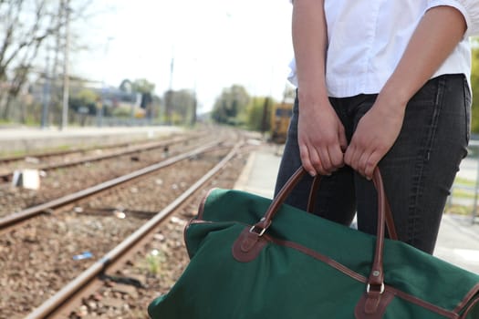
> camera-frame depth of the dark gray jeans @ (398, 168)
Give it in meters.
Approx. 1.570 m
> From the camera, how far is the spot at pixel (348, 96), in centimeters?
Approx. 164.6 cm
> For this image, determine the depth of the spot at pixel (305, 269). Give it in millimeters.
Approx. 1517 mm
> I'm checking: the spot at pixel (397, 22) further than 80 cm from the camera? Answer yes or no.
Yes
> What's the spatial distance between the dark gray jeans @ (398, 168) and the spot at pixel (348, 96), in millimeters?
Approx. 186 mm
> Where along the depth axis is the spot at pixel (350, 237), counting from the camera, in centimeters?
Approx. 153.6 cm
